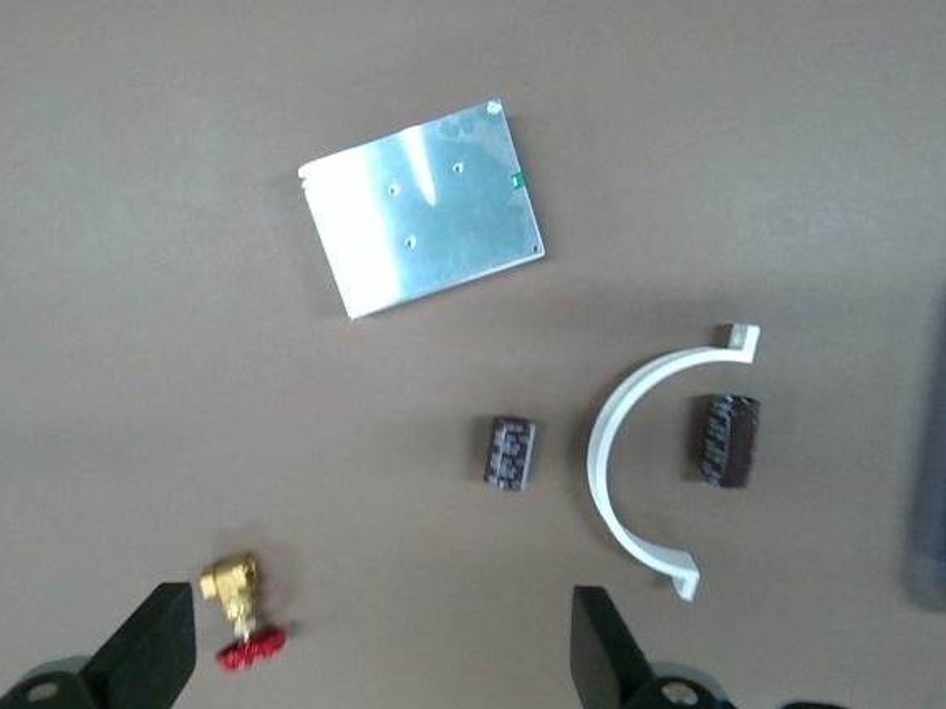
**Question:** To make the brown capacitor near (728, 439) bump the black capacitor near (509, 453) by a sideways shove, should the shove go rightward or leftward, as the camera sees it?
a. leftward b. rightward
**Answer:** a

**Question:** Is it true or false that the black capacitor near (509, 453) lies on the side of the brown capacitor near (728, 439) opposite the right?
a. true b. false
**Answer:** a

